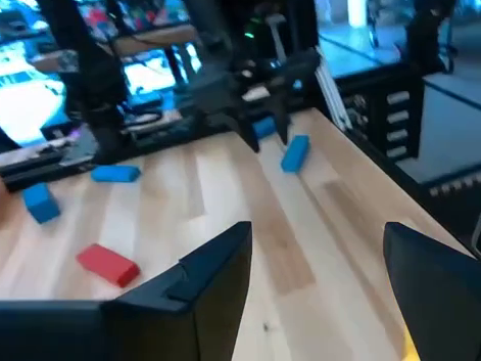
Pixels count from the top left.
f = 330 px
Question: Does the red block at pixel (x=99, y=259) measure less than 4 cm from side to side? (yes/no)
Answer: Yes

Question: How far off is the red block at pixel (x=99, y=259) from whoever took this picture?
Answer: ~35.2 cm

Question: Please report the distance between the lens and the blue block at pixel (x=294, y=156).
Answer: ~46.8 cm

